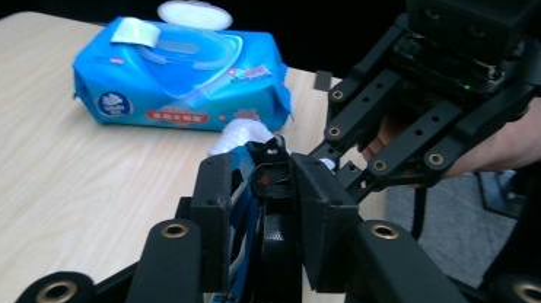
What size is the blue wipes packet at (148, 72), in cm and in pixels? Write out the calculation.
Real size ≈ 19.9 cm
Edge pixels: (73, 67), (282, 81)
Apparent size = √((282 − 73)² + (81 − 67)²) = 209 px
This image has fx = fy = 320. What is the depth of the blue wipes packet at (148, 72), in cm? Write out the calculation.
Distance = focal length × real size / apparent size = 320 × 19.9 / 209 = 30.5 cm
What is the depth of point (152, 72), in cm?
30.0
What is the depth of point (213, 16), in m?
0.38
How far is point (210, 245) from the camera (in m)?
0.07
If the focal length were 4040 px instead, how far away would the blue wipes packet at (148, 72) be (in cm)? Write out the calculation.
Distance = focal length × real size / apparent size = 4040 × 19.9 / 209 = 384.7 cm
